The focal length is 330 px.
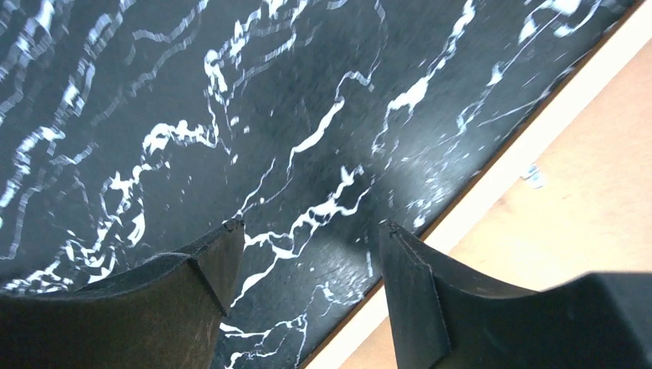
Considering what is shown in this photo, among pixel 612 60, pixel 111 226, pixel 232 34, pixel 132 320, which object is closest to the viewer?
pixel 132 320

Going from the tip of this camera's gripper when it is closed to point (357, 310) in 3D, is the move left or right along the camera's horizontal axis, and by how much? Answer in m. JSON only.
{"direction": "right", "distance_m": 0.028}

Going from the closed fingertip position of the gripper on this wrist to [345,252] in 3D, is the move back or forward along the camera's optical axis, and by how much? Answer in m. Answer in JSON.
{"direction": "forward", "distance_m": 0.084}

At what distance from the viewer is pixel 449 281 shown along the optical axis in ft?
0.256

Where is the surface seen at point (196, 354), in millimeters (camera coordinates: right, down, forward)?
(-37, 47, 94)

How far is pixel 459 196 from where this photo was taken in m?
0.212

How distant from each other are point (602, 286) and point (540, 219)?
0.194 meters

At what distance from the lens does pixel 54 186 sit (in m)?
0.281

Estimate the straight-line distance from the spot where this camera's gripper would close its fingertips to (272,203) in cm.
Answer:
9.9

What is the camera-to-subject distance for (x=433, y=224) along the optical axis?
0.709ft

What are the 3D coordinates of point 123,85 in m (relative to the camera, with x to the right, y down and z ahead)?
(-0.163, -0.082, 0.265)

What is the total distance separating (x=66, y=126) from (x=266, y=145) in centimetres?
17.9

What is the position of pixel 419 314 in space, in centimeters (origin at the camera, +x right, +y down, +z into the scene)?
(2.4, 3.3, 8.7)

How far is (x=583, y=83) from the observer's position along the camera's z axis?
0.613 feet

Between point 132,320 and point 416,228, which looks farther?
point 416,228

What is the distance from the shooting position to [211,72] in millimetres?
250

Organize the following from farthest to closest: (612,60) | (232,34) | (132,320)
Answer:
(232,34) → (612,60) → (132,320)

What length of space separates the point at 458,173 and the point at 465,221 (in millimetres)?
35

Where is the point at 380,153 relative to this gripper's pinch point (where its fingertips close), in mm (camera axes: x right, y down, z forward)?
(45, -41, 77)

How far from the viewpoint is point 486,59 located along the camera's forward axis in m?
0.213

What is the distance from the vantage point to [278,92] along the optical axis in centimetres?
24.0

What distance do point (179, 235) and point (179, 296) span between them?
0.192 metres

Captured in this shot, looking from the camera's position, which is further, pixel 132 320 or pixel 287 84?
pixel 287 84

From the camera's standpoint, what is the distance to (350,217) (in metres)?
0.232

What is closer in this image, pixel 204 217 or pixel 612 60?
pixel 612 60

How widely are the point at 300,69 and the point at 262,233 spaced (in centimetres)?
12.1

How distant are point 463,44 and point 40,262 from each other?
0.378 m
